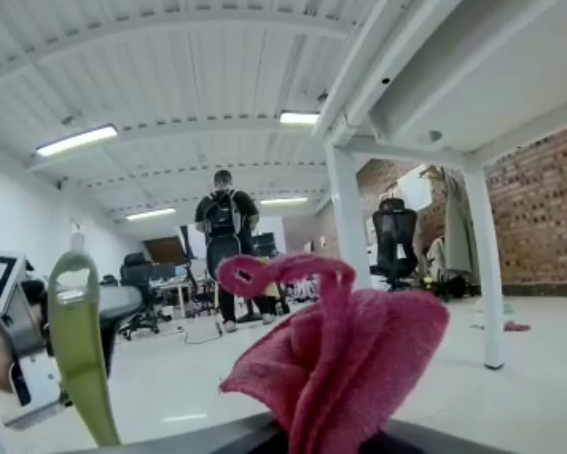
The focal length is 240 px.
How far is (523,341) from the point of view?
0.631 metres

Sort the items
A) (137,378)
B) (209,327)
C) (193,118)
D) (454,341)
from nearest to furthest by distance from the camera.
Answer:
(454,341) < (137,378) < (209,327) < (193,118)

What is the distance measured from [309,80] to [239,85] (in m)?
0.886

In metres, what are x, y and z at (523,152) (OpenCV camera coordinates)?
(2.116, -0.850, 1.612)

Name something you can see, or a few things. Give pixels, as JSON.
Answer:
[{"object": "distant standing person", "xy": [220, 242]}, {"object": "handle", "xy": [88, 348]}, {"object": "bunched tuft", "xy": [335, 360]}]

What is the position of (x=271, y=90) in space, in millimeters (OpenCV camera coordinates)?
(-191, -1860, 3227)

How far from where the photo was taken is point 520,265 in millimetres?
1601

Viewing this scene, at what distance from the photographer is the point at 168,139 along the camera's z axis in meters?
3.889

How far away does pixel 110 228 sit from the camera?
5.476 m

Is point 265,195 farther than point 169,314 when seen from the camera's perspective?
Yes

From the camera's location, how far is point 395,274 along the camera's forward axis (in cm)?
228.4

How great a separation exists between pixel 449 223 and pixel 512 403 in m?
2.046

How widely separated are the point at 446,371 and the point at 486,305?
0.271m

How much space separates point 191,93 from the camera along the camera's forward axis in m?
3.071

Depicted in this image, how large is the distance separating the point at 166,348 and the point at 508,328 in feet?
8.172

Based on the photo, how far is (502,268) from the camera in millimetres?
1790

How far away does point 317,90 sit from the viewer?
10.690 feet

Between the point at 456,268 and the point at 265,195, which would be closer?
the point at 456,268
